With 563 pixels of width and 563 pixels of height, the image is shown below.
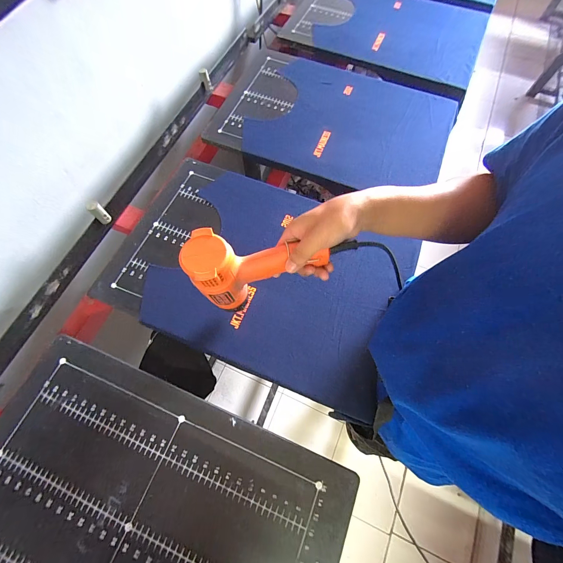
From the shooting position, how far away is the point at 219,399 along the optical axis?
4.271ft

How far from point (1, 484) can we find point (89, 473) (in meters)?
0.135

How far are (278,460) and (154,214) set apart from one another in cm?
56.4

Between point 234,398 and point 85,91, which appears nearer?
point 85,91

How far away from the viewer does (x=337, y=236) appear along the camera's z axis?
13.26 inches

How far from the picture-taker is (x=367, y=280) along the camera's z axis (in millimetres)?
573

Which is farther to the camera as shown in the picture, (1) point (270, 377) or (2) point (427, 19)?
(2) point (427, 19)

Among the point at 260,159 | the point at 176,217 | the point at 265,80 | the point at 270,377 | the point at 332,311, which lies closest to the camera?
the point at 270,377

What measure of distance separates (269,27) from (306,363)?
3.764ft

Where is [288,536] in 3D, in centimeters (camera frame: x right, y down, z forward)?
(1.0, 38.5, 41.5)

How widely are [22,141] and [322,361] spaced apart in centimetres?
67.9

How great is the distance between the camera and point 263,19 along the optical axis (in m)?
0.892

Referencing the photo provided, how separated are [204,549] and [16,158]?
731mm

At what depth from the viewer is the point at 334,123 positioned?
0.752 meters

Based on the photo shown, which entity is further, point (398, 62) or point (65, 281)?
point (398, 62)

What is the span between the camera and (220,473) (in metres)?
0.445

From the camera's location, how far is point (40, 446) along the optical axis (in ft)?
1.493

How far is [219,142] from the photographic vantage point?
720mm

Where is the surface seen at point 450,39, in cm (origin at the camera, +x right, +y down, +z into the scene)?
(53.2, -76.0, 87.1)

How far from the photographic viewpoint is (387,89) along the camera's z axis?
0.802 metres

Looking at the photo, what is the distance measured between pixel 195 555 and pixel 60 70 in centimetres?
85.6

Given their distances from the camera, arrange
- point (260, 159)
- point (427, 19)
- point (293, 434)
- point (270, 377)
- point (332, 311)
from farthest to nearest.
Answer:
point (293, 434) > point (427, 19) > point (260, 159) > point (332, 311) > point (270, 377)

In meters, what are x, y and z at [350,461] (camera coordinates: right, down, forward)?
(0.313, 0.823, 1.256)
